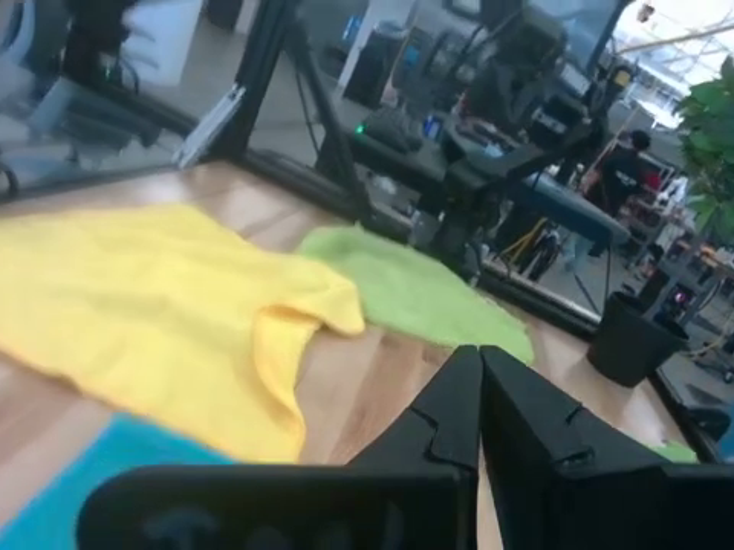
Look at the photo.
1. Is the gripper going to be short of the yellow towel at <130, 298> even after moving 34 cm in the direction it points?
nope
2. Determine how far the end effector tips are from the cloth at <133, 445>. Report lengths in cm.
I'd put it at 23.1 cm.
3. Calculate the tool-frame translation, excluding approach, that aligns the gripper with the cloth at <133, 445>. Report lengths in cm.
It's 16.6 cm left and 11.6 cm down in the gripper's frame.
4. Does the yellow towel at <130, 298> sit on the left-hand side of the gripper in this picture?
yep
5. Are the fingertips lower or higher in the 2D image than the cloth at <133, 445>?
In the 2D image, the fingertips appear higher than the cloth at <133, 445>.
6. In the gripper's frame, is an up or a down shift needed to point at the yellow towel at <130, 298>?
It's down in the gripper's frame.
